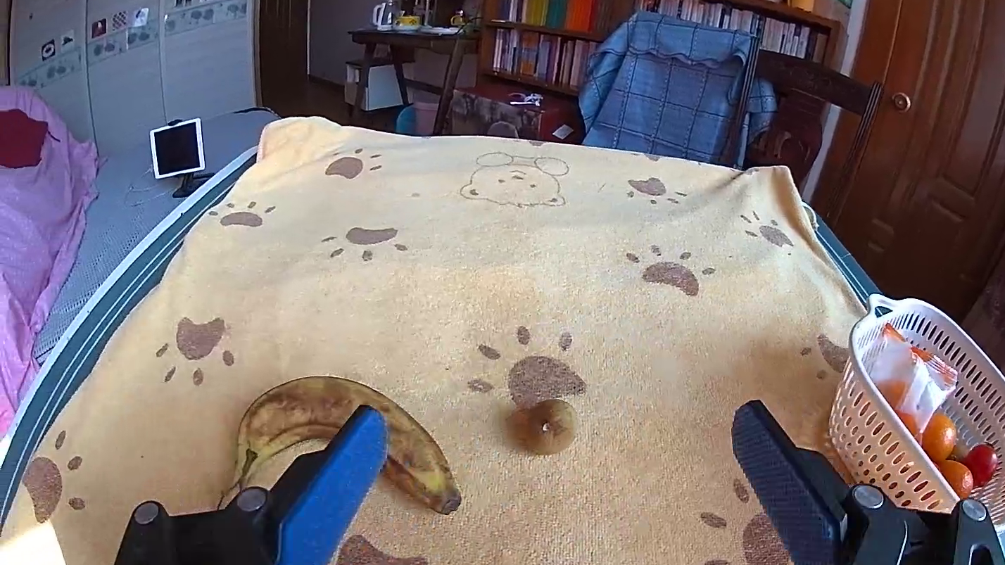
Pick the item nearer the photo's left edge: the plastic packet at (913, 379) or the small brown round fruit at (545, 427)?
The small brown round fruit
In which direction, rightward or leftward from the camera, would a sideways sweep of the small brown round fruit at (545, 427) bring it into contact with the banana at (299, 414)?
Leftward
With image x growing to the right, if the target is the plastic packet at (913, 379) and the gripper is at the banana, is the error (target x minus gripper x) positive or negative?
Positive
